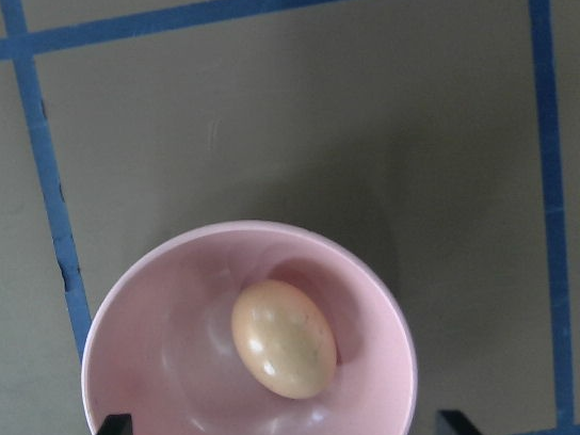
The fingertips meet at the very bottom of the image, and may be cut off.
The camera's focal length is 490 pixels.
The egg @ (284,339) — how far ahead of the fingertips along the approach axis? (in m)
0.053
